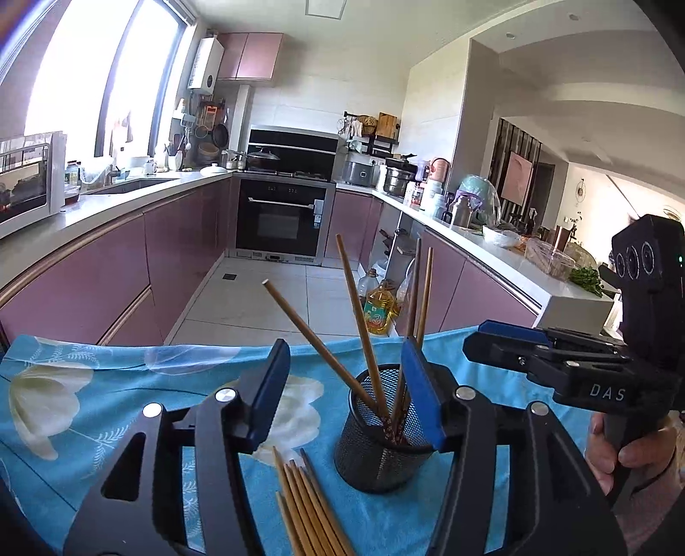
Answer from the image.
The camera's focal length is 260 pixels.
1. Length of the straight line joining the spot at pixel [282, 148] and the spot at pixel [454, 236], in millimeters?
Roughly 2020 millimeters
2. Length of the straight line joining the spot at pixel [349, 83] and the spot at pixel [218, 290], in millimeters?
Roughly 2413 millimeters
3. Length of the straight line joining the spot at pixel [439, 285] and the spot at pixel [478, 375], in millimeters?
Roughly 821 millimeters
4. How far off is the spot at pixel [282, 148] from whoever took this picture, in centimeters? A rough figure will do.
Roughly 233 centimeters
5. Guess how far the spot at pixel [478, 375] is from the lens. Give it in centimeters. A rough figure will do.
Roughly 35 centimeters
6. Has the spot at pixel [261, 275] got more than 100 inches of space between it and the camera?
No
